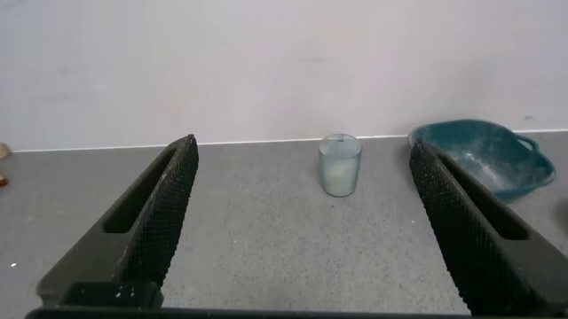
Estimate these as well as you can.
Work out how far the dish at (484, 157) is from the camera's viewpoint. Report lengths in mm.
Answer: 607 mm.
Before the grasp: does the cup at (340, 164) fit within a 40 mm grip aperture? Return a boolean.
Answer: False
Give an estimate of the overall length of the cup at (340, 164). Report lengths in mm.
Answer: 130 mm.
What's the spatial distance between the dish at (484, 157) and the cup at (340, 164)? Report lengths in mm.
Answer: 332 mm.
